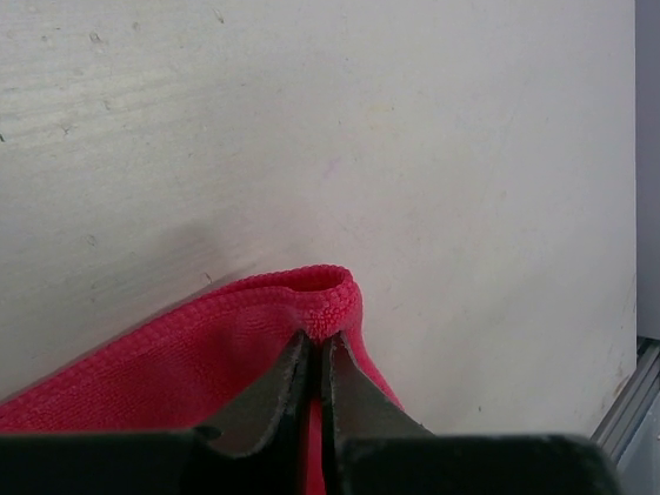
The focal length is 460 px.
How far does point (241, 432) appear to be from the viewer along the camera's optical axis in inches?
2.81

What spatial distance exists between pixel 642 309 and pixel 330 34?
22.02 inches

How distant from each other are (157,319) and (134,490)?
136 mm

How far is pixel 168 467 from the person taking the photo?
3.2 centimetres

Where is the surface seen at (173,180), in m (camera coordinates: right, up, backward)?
(-0.054, 0.023, -0.161)

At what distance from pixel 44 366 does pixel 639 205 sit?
1.900 feet

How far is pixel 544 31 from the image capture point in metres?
0.31

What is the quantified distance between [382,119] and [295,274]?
0.323ft

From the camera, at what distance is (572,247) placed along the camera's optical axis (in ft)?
1.23

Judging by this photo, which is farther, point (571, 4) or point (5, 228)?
point (571, 4)

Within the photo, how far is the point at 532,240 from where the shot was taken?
32.9 cm

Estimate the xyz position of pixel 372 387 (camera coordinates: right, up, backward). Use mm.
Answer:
(9, -29, -94)

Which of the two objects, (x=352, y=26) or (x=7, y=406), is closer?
(x=7, y=406)

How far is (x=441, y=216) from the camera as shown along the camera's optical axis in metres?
0.26

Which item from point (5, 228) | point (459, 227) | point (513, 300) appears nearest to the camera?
point (5, 228)

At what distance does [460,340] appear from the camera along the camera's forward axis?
28.3cm

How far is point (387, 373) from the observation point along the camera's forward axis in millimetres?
242

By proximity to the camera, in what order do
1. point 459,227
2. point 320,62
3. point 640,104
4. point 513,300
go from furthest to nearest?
point 640,104 > point 513,300 > point 459,227 > point 320,62

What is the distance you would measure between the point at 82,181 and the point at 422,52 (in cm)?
17.3

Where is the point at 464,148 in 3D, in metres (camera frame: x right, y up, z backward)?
(0.078, 0.057, -0.264)

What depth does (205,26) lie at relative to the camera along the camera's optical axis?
0.16m

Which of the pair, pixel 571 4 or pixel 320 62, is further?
pixel 571 4

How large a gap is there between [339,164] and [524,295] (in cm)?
19.9
